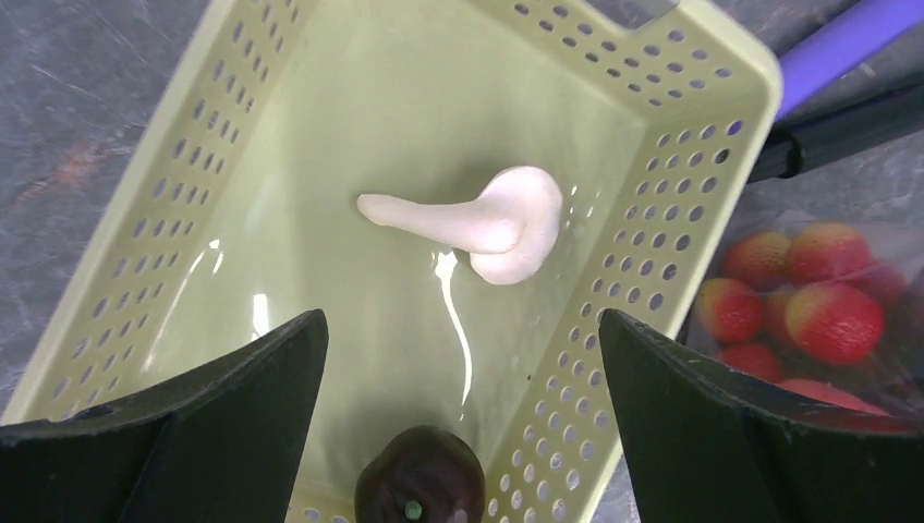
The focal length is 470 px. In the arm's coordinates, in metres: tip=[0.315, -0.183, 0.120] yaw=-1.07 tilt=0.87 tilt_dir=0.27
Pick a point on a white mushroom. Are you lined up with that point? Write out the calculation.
White mushroom: at (501, 226)
Spot straight below the gripper: (411, 290)
Error right in the picture: about 0.039 m
Error up in the picture: about 0.033 m
Picture right, in the arm's axes = (cos(yaw), sin(yaw)) = (cos(-1.07), sin(-1.07)) = (0.480, -0.877)
Picture up, in the arm's axes = (-sin(yaw), cos(yaw)) = (0.877, 0.480)
Move = error right * picture right + error up * picture up = 0.039 * (0.480, -0.877) + 0.033 * (0.877, 0.480) = (0.048, -0.018) m
New position = tip + move = (0.315, -0.183) + (0.048, -0.018) = (0.363, -0.201) m
Length of the move = sqrt(0.048^2 + (-0.018)^2) = 0.051 m
Lined up (within 0.02 m)? 0.051 >= 0.02, so no
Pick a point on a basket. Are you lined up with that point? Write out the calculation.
Basket: at (338, 98)
Spot straight below the gripper: (411, 290)
Error right in the picture: about -0.037 m
Error up in the picture: about 0.098 m
Picture right, in the arm's axes = (cos(yaw), sin(yaw)) = (cos(-1.07), sin(-1.07)) = (0.480, -0.877)
Picture up, in the arm's axes = (-sin(yaw), cos(yaw)) = (0.877, 0.480)
Move = error right * picture right + error up * picture up = -0.037 * (0.480, -0.877) + 0.098 * (0.877, 0.480) = (0.068, 0.079) m
New position = tip + move = (0.315, -0.183) + (0.068, 0.079) = (0.383, -0.104) m
Length of the move = sqrt(0.068^2 + 0.079^2) = 0.104 m
Lined up (within 0.02 m)? 0.104 >= 0.02, so no
